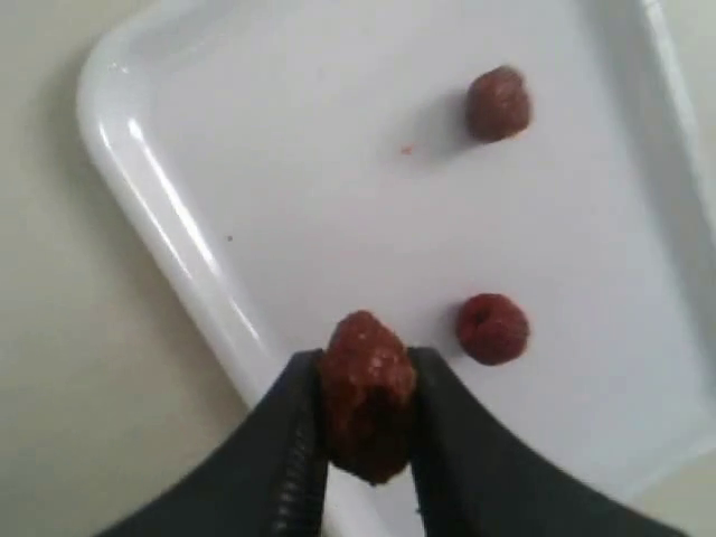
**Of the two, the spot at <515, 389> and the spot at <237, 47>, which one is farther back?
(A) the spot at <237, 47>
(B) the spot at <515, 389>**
B

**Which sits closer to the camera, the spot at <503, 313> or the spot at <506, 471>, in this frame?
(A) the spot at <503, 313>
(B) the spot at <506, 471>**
B

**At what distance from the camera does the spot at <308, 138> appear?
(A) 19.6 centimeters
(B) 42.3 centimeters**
A

